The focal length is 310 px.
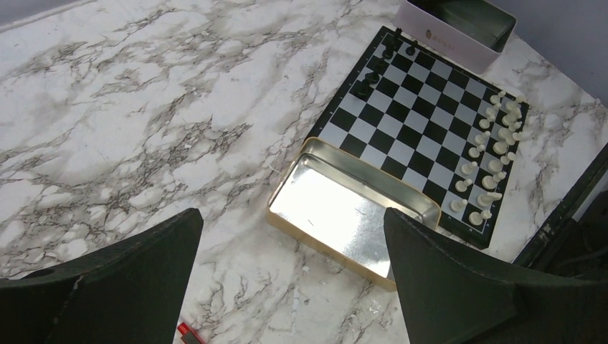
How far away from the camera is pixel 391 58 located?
512mm

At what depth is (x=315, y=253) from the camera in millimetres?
386

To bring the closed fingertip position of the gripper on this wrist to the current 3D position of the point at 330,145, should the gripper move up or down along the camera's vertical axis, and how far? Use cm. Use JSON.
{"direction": "up", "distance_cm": 5.8}

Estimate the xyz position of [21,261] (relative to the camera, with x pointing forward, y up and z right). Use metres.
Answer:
(0.334, -0.094, -0.309)

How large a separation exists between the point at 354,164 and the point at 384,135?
0.269ft

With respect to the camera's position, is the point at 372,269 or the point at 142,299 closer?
the point at 142,299

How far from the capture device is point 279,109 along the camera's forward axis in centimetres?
46.0

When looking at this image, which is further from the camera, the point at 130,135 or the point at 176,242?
the point at 130,135

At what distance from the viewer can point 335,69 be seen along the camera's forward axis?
1.665 feet

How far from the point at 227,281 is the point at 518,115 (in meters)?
0.48

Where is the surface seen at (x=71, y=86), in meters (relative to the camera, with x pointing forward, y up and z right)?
(0.424, 0.123, -0.325)

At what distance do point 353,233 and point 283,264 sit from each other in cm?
9.7

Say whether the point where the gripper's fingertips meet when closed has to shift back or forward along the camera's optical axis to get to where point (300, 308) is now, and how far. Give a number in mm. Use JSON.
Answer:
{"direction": "forward", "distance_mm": 209}

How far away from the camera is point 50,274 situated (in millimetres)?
72

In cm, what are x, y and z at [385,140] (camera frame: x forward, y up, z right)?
(44.7, 5.1, 11.3)

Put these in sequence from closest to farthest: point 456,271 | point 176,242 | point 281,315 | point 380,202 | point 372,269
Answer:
point 456,271
point 176,242
point 281,315
point 372,269
point 380,202

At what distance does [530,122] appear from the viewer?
0.53 m

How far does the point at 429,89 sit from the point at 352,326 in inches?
14.66

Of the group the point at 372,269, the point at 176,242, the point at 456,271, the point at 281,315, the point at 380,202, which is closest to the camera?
the point at 456,271

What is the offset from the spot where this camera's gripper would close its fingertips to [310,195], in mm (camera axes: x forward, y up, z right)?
(262, -7, 12)

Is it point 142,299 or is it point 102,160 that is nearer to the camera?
point 142,299

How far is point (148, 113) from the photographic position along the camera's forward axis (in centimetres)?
42.5

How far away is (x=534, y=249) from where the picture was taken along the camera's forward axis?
17.15 inches

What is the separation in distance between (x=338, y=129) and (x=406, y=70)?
17.2 centimetres

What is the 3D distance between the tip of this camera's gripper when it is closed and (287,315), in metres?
0.25

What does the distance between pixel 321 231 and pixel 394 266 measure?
266 mm

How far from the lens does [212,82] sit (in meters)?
0.46
